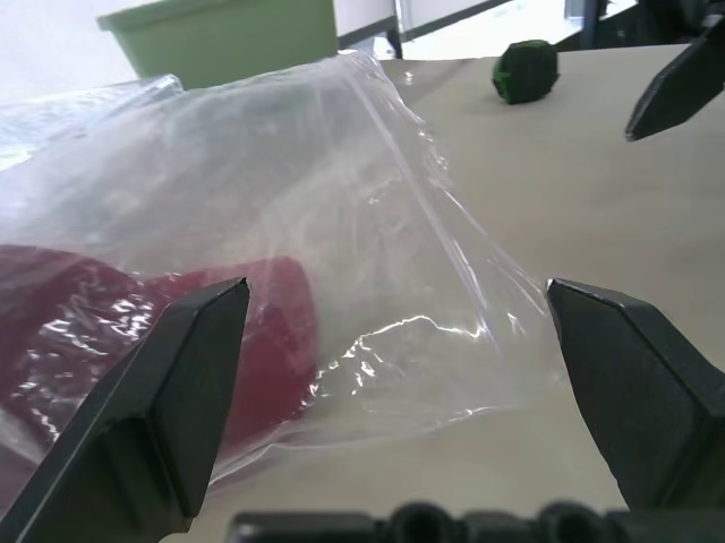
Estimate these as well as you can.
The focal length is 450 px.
Input: Distance of the point at <620, 298> relative to the point at <165, 346>?
A) 4.4 cm
B) 2.4 cm
C) 1.3 cm
D) 7.9 cm
Output: D
Input: Estimate the true distance between the point at <596, 318> and the point at <107, 391>.
A) 17.9 cm
B) 8.3 cm
Output: B
Input: What's the z-distance of the point at <596, 318> from the camera?
A) 8.4 cm
B) 5.8 cm
Output: A
Input: How far is the point at <113, 399> from me, looking through this camera?
A) 6.0 cm
B) 3.0 cm
Output: A
Input: Distance from the point at <113, 399> to the point at <694, 502>?
A) 8.2 cm
B) 17.8 cm
C) 12.1 cm
D) 5.6 cm
Output: A
